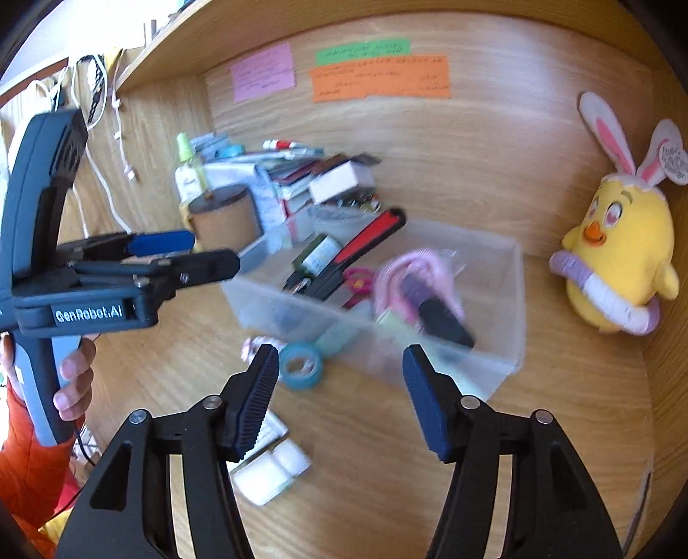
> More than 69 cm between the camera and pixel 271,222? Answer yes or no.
No.
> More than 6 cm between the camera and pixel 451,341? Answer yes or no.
Yes.
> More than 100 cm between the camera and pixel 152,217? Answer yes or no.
No.
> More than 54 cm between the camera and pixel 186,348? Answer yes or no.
No.
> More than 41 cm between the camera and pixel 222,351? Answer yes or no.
No.
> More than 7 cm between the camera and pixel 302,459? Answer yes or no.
Yes.
